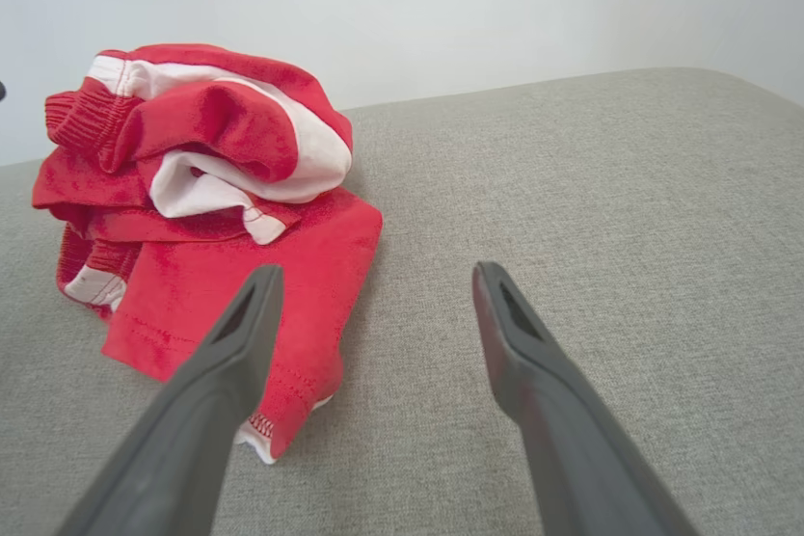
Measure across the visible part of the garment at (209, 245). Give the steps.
Actual size: about 15.6 cm
Opposite edges: (34, 199), (360, 285)
Size in pixels = sqrt((360 - 34)^2 + (285 - 199)^2) = 337 px
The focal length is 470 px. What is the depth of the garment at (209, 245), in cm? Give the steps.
Distance = focal length * actual size / size in pixels = 470 * 15.6 / 337 = 21.8 cm
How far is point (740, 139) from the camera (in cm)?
31.3
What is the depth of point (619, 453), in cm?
6.6
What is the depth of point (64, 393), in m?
0.214
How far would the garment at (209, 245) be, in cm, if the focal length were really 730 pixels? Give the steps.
Distance = focal length * actual size / size in pixels = 730 * 15.6 / 337 = 33.8 cm
